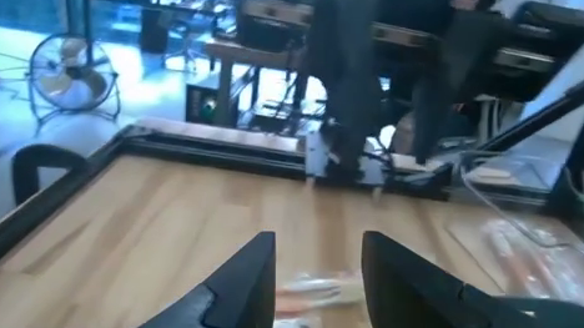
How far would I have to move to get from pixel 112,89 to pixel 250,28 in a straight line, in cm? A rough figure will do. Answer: 343 cm
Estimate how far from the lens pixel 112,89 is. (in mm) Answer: 3294 mm
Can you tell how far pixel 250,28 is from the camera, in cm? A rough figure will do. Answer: 23 cm
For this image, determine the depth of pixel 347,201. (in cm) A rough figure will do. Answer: 61 cm
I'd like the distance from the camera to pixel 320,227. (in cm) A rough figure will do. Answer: 53 cm
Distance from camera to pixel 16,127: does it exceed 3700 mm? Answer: No
